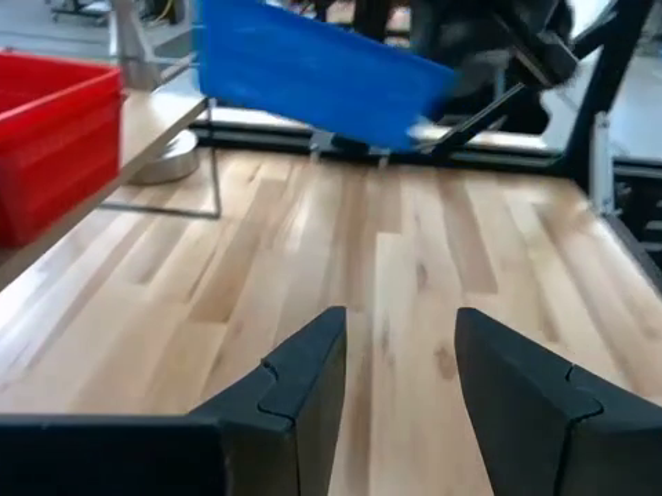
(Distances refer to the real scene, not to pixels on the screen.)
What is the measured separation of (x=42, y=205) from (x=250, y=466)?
0.874ft

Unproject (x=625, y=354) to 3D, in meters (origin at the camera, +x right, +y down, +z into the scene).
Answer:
(0.276, 0.100, 0.394)

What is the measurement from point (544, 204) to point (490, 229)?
0.126 meters

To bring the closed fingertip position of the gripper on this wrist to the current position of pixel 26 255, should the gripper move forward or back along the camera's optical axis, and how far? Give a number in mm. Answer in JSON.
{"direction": "forward", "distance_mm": 149}

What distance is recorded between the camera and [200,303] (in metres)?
0.439

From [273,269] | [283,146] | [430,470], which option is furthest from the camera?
[283,146]

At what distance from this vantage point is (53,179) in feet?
0.846

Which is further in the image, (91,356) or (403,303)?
(403,303)

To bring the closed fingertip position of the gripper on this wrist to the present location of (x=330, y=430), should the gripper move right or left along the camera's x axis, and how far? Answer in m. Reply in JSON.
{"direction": "left", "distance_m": 0.019}

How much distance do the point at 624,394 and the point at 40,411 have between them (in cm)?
39.1

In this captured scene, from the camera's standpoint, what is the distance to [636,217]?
0.714m

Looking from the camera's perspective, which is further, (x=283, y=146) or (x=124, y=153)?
(x=283, y=146)

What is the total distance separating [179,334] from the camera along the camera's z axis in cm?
40.7

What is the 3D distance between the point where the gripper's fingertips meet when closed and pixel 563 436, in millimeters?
53

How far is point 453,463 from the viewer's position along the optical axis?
310 millimetres

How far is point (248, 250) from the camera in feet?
1.688

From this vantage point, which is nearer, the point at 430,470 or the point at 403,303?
the point at 430,470

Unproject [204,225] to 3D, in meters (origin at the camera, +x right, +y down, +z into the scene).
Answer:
(-0.150, -0.027, 0.552)

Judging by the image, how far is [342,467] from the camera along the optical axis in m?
0.308

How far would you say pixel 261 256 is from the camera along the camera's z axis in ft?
1.650

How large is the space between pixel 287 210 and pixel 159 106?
199 mm

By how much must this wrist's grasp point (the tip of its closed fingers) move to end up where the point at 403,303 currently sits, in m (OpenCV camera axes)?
(0.054, 0.036, 0.338)

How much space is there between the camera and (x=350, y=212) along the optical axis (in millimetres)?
589

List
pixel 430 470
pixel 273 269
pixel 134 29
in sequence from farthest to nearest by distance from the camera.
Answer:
pixel 134 29 > pixel 273 269 > pixel 430 470

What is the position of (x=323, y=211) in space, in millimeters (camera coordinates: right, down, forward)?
(-9, -48, 590)

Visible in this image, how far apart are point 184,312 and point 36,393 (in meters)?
0.125

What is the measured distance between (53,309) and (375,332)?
0.971 feet
